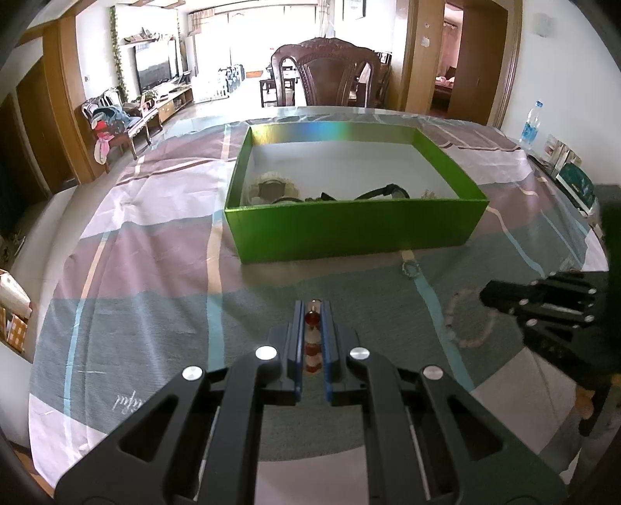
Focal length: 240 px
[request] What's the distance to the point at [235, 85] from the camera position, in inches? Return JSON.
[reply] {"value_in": 155.8}
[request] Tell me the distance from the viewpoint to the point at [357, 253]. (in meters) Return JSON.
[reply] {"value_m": 0.246}
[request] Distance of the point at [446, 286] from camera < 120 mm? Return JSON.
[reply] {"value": false}
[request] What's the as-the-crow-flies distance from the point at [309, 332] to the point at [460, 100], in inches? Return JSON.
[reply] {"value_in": 140.3}
